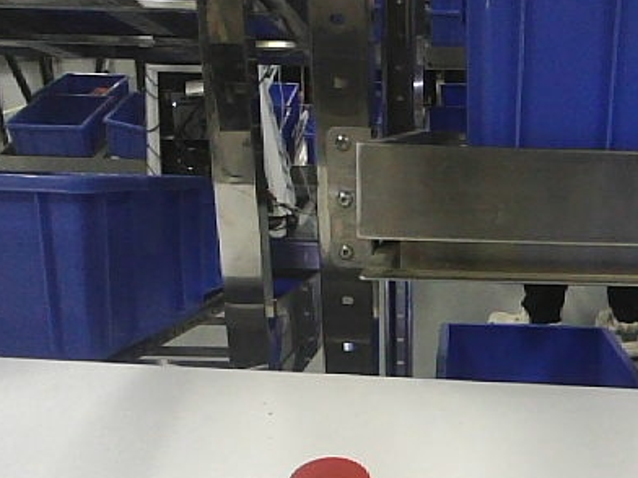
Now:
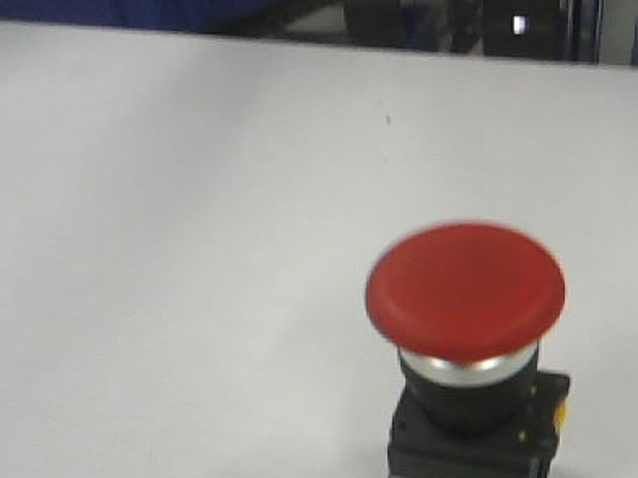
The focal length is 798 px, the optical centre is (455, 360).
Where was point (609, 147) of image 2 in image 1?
[401, 424]
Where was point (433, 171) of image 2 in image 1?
[299, 443]
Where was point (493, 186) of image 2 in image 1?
[335, 449]
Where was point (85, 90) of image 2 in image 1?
[63, 404]
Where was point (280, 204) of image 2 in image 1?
[208, 467]
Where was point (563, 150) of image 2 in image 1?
[375, 427]
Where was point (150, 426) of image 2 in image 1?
out of view
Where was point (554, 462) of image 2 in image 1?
out of view
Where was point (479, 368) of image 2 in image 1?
out of view
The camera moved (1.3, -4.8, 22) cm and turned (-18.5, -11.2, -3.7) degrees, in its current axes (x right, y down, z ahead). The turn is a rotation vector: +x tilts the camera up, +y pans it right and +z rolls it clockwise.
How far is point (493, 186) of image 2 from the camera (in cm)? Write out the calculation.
In image 1: (335, 449)
Lens distortion: small
With the camera's turn undone = (335, 449) rotated by (18.5, 11.2, 3.7) degrees = (495, 185)
Disparity in x = 495 - 493 = 2 px, too small to triangulate
Estimated depth ≈ 29.8 cm
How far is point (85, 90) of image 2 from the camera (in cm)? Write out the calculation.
In image 1: (63, 404)
Lens distortion: small
With the camera's turn undone = (63, 404) rotated by (18.5, 11.2, 3.7) degrees = (238, 127)
Disparity in x = 238 - 85 = 153 px
Pixels from centre = 238 - 455 = -217 px
Depth = (focal length · move right - pixels from centre · move ahead) / disparity = (798 · 1.3 - (-217) · 22) / 153 = (1037.4 - (-4774)) / 153 = 5811.4 / 153 = 38.0 cm
